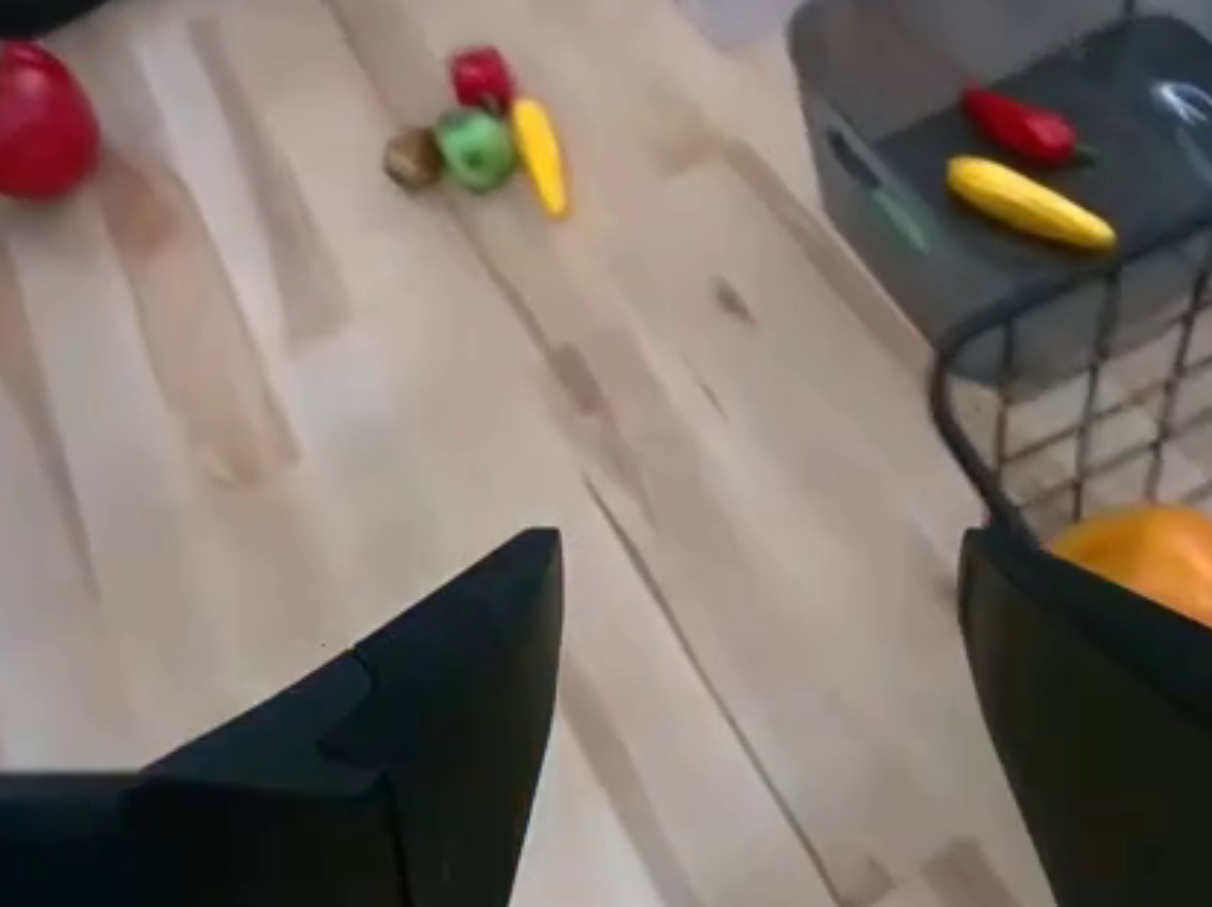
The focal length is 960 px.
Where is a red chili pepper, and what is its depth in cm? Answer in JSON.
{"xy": [1029, 130], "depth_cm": 36.6}
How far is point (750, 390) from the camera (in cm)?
35.3
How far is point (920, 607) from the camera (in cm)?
30.8
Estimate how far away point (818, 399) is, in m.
0.347
